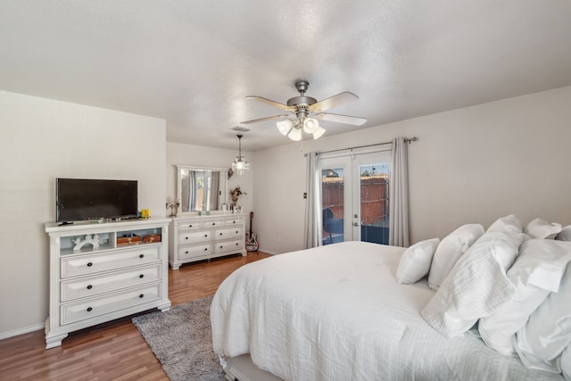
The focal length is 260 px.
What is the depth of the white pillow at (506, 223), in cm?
201.0
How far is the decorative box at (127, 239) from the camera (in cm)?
305.5
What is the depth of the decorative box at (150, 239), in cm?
318.0
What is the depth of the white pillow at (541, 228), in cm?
185.0
